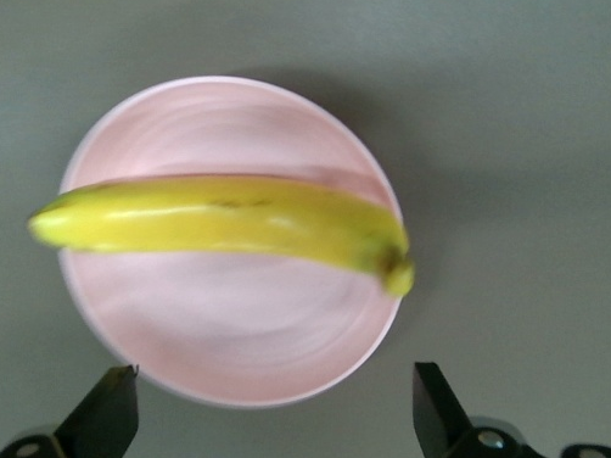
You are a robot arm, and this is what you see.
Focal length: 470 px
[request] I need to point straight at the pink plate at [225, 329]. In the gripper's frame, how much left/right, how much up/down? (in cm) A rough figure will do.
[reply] left 4, then down 4
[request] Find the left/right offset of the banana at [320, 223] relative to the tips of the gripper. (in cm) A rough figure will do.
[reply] right 2
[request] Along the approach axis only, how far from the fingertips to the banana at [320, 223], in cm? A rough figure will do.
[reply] 5
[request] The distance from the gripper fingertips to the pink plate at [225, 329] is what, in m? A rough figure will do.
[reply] 0.14
